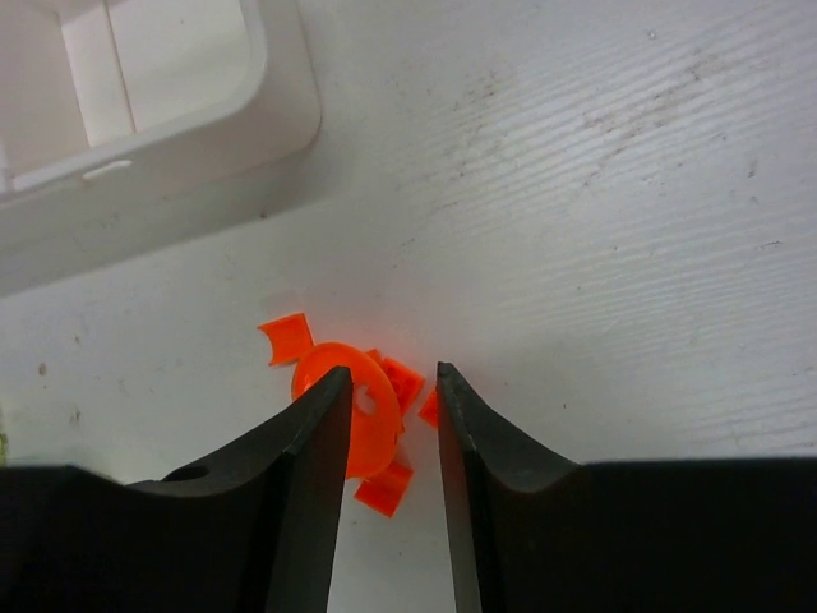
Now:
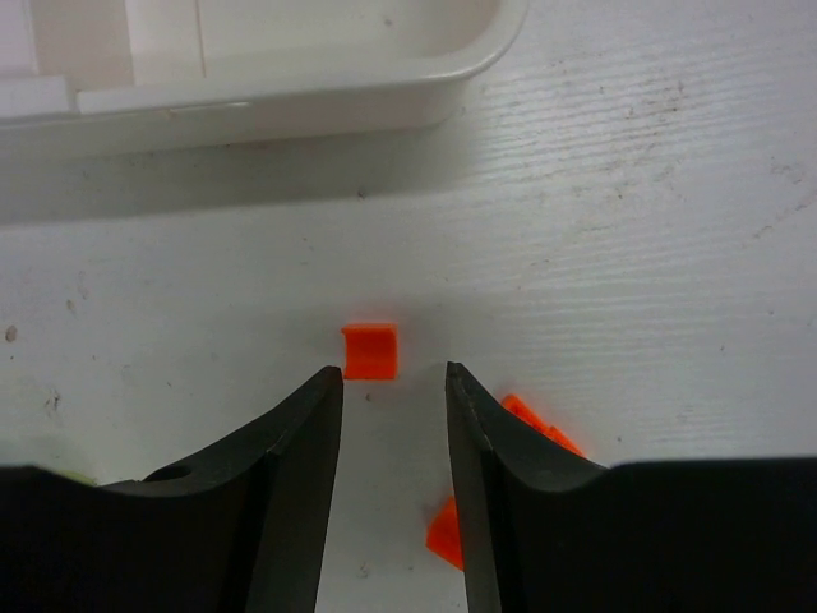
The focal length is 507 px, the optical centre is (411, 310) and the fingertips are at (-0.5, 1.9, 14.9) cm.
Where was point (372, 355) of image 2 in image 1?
[290, 341]
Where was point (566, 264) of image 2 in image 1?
[428, 240]
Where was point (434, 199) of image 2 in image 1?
[318, 207]
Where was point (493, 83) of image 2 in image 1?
[343, 105]
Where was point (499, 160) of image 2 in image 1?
[361, 165]
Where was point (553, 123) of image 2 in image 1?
[396, 127]
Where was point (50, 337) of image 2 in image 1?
[67, 367]
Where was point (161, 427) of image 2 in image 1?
[152, 426]
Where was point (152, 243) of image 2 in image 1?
[126, 282]
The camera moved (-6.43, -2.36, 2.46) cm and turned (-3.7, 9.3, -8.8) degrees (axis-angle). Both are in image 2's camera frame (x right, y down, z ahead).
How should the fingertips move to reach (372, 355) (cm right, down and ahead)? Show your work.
In image 1: (290, 341)
Lens distortion: small
Without the rotation = (290, 341) rotated by (3.7, -9.3, 8.8) degrees = (198, 283)
Disparity in x = 198 − 372 = -174 px
Pixels from centre = 198 − 411 = -213 px
Depth = (focal length × move right − pixels from centre × move ahead) ÷ disparity = (507 × (-6.43) − (-213) × 2.46) ÷ (-174) = (-3260.01 − (-523.98)) ÷ (-174) = -2736.03 ÷ (-174) = 15.7 cm
Right of the camera = (x − centre x) × depth ÷ focal length = (372 − 411) × 15.7 ÷ 507 = -1.2 cm
Down from the camera = (y − centre y) × depth ÷ focal length = (355 − 310) × 15.7 ÷ 507 = 1.4 cm
From the fingertips = (right, down, depth) − fingertips = (-1.2, 1.4, 15.7) − (-0.5, 1.9, 14.9) = (-0.7, -0.5, 0.8) cm
Would the fingertips close on that exact spot? maybe
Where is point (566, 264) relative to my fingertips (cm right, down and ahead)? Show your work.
In image 1: (428, 240)
Lens distortion: small
Without the rotation = (428, 240) rotated by (3.7, -9.3, 8.8) degrees = (359, 203)
Disparity in x = 359 − 566 = -207 px
Pixels from centre = 359 − 411 = -52 px
Depth = (focal length × move right − pixels from centre × move ahead) ÷ disparity = (507 × (-6.43) − (-52) × 2.46) ÷ (-207) = (-3260.01 − (-127.92)) ÷ (-207) = -3132.09 ÷ (-207) = 15.1 cm
Right of the camera = (x − centre x) × depth ÷ focal length = (566 − 411) × 15.1 ÷ 507 = 4.6 cm
Down from the camera = (y − centre y) × depth ÷ focal length = (264 − 310) × 15.1 ÷ 507 = -1.4 cm
From the fingertips = (right, down, depth) − fingertips = (4.6, -1.4, 15.1) − (-0.5, 1.9, 14.9) = (5.1, -3.3, 0.2) cm
Would the fingertips close on that exact spot? no
